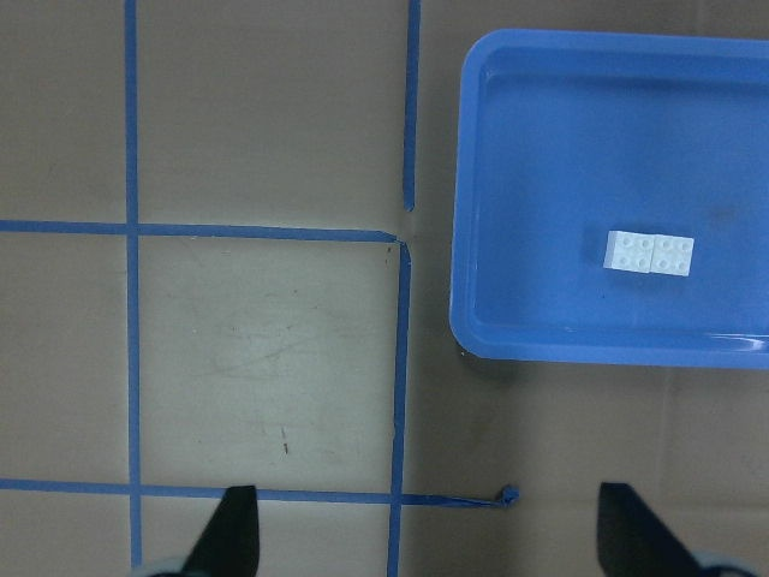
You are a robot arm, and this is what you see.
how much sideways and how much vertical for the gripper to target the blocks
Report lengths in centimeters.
I'd say 20.7 centimeters to the right and 5.6 centimeters up.

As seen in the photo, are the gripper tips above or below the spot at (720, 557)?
In the photo, the gripper tips are above the spot at (720, 557).

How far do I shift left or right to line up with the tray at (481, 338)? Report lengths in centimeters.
Best guess: 6.6 centimeters to the right.

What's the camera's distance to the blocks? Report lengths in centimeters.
Approximately 46.5 centimeters.

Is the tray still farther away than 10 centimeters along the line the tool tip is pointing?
Yes.

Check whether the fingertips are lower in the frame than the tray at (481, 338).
Yes.

